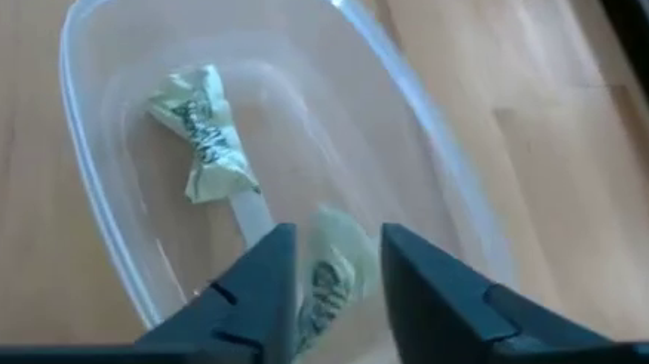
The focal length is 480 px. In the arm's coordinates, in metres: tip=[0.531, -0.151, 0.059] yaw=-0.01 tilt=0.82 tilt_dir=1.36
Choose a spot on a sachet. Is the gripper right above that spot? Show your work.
Sachet: at (326, 280)
Where the gripper would land: (299, 293)
Gap right in the picture ≈ 0.008 m
Gap up in the picture ≈ 0.004 m
Picture right, in the arm's axes = (cos(yaw), sin(yaw)) = (cos(-0.01), sin(-0.01)) = (1.000, -0.010)
Picture up, in the arm's axes = (-sin(yaw), cos(yaw)) = (0.010, 1.000)
Move = gap right × picture right + gap up × picture up = 0.008 × (1.000, -0.010) + 0.004 × (0.010, 1.000) = (0.008, 0.004) m
Goal = tip + move = (0.531, -0.151) + (0.008, 0.004) = (0.539, -0.147) m
Distance to move = √(0.008² + 0.004²) = 0.009 m
Lined up (within 0.02 m)? 0.009 < 0.02, so yes
